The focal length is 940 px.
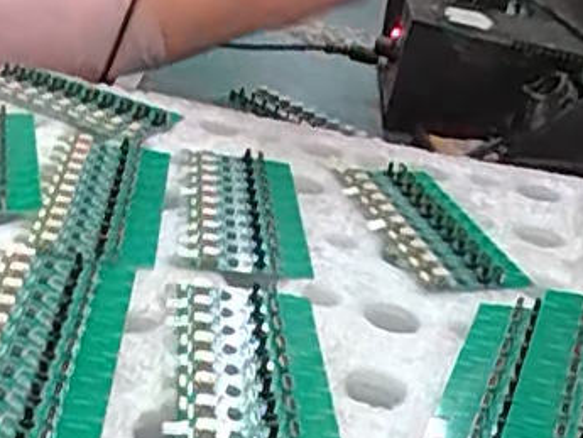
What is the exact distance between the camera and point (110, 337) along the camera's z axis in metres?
0.401

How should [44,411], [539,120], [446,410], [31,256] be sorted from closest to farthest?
1. [44,411]
2. [446,410]
3. [31,256]
4. [539,120]

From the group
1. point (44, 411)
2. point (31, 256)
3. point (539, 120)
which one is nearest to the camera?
point (44, 411)

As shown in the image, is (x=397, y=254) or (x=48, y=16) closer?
(x=397, y=254)

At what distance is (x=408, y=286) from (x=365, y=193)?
89mm

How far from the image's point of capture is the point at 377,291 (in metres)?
0.470

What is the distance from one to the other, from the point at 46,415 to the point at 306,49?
1.924 ft

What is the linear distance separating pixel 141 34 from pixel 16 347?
0.377m

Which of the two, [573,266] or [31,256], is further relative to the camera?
[573,266]

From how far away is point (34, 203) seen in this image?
1.589 feet

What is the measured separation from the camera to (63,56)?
0.741 m

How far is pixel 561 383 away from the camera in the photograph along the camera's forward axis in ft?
1.466

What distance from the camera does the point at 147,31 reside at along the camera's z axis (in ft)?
2.294

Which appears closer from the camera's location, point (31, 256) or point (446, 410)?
point (446, 410)

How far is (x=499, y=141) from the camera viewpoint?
70.3cm

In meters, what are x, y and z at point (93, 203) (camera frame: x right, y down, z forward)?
(-0.105, -0.008, 0.496)

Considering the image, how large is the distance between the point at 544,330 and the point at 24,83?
38.8cm

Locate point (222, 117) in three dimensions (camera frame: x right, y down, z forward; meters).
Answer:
(-0.048, -0.071, 0.654)

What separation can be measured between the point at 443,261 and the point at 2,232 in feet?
0.751

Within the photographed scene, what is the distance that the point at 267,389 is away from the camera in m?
0.376

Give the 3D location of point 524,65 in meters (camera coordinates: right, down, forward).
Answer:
(0.183, -0.121, 0.753)

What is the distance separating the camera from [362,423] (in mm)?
374

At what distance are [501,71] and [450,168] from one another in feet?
0.633
